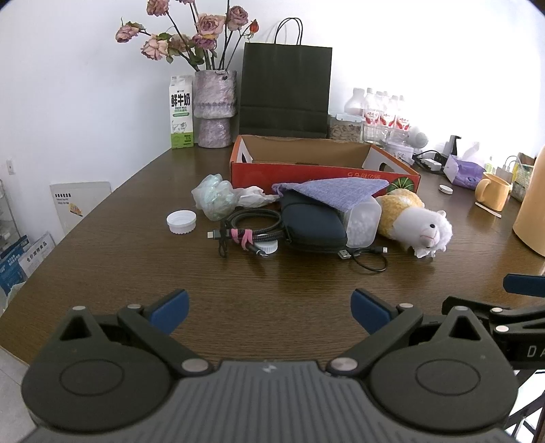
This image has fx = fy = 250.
the depth at the red box at pixel (x=320, y=172), in meters? -> 0.379 metres.
Is it the case that the spot at (x=148, y=203) lies farther from the camera than the spot at (x=388, y=170)? Yes or no? -> No.
what is distance of the spot at (x=295, y=143) to the camera
Report lengths in meters. -> 0.576 metres.
What's farther from the viewpoint: the spot at (x=386, y=155) or the spot at (x=478, y=160)? -> The spot at (x=478, y=160).
I want to know how far the spot at (x=242, y=50) is from the camera. Report lengths in meters. -> 0.660 metres.
What's the camera's distance to the spot at (x=134, y=43), in meters? -> 0.630 metres.
Length of the straight line joining the red box at pixel (x=320, y=172) and the spot at (x=386, y=155), in meters? -> 0.238 metres.
How distant is the spot at (x=148, y=203) from the spot at (x=134, y=43), in meters? -> 0.714 metres.
